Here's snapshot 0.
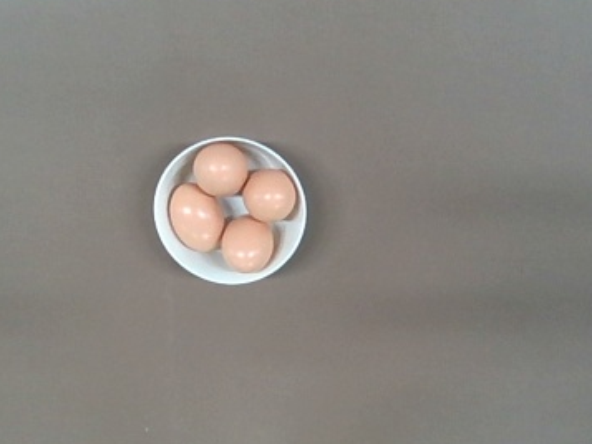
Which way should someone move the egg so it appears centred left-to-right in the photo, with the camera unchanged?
right
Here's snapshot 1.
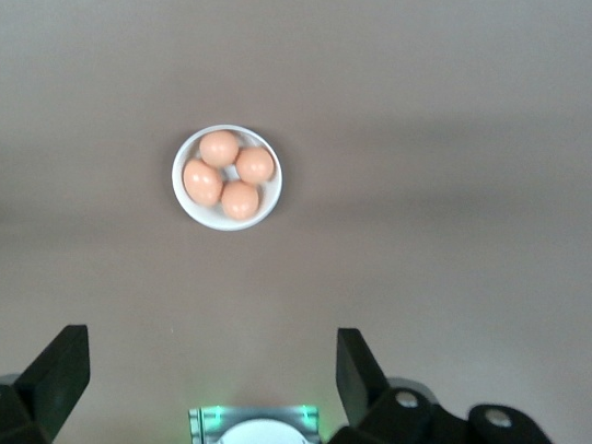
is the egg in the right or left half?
left
